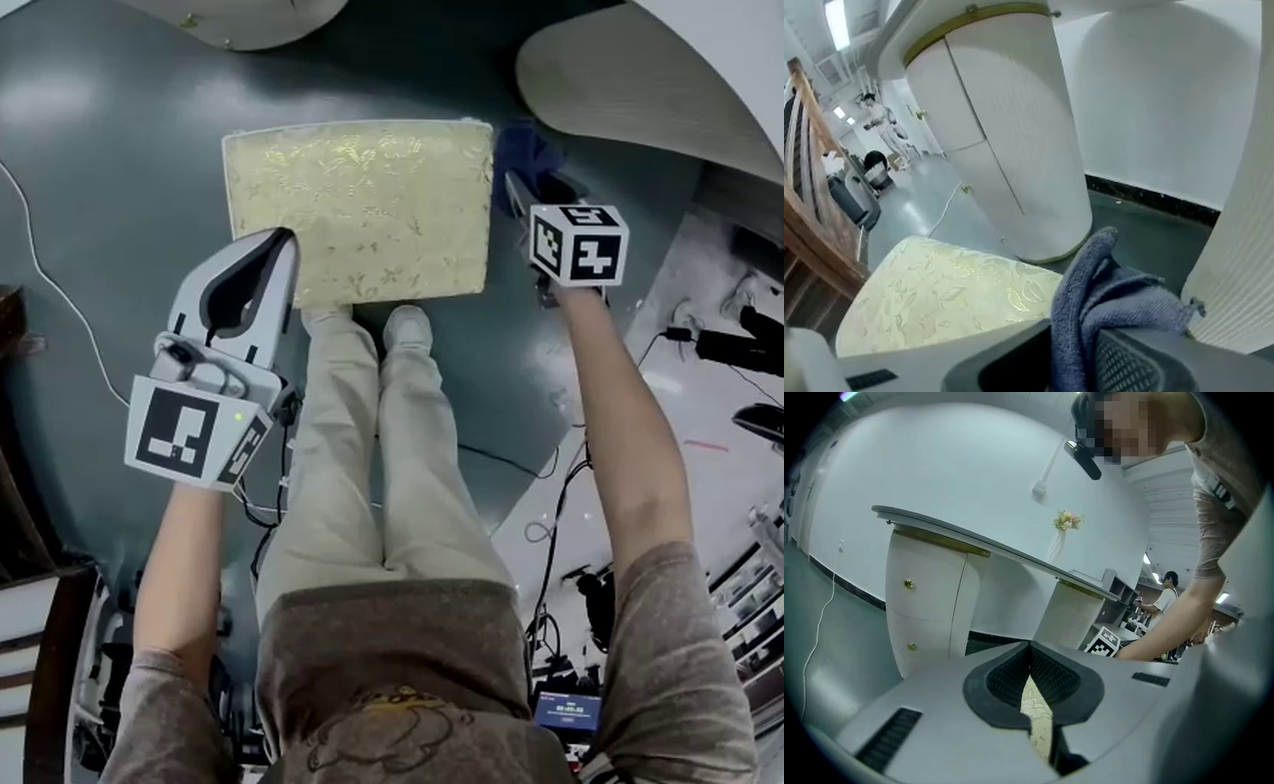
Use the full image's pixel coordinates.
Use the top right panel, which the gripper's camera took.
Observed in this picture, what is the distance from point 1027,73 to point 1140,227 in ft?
2.111

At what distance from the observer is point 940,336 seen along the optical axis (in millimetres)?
133

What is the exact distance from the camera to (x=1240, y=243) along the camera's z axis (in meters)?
0.156

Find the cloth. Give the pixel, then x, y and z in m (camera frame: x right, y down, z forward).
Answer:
(1086,299), at (0.030, 0.057, 0.087)

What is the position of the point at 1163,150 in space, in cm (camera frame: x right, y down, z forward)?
(44.1, -17.3, 52.5)

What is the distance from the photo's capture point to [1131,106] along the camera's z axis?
541mm

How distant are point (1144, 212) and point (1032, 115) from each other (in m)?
0.606

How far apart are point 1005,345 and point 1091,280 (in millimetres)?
57

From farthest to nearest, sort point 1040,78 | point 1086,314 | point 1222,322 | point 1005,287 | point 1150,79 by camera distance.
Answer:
point 1150,79 > point 1040,78 > point 1222,322 > point 1005,287 > point 1086,314

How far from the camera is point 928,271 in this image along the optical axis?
8.24 inches

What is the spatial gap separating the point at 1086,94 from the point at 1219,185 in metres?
0.566

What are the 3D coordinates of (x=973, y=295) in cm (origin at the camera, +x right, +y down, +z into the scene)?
(-5.5, 9.0, 15.7)

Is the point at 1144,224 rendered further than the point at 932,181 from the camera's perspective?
No

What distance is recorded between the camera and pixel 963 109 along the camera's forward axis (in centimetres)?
38.1

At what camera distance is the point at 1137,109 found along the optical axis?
52.7cm

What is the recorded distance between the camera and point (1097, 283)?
91 mm

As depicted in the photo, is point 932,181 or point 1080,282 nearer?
point 1080,282

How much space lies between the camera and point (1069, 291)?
0.296 ft
